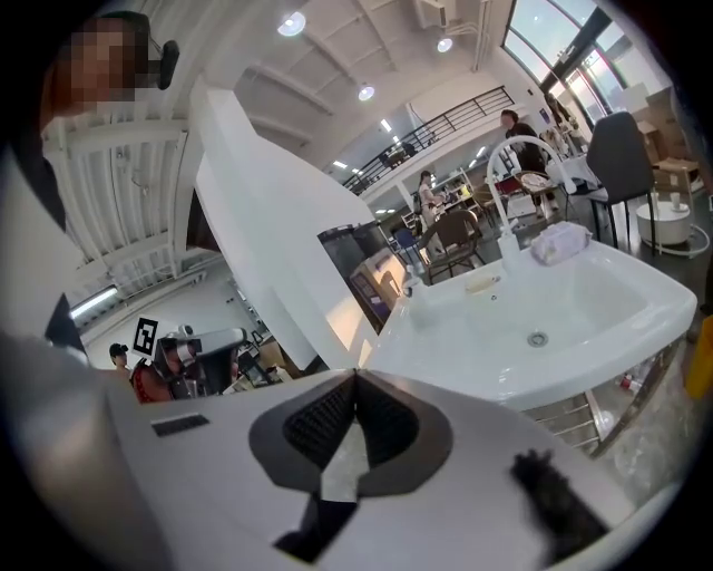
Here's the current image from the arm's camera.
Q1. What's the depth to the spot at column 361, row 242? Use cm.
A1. It's 158.8 centimeters away.

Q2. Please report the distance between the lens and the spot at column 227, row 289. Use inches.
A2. 135.1 inches from the camera.

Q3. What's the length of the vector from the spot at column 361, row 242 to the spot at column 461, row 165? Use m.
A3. Just about 6.248 meters.

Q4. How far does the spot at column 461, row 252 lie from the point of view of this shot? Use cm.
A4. It's 115.1 centimeters away.

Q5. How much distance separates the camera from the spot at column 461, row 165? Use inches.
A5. 188.4 inches.

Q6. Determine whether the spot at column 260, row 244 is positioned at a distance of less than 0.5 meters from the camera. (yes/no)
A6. no

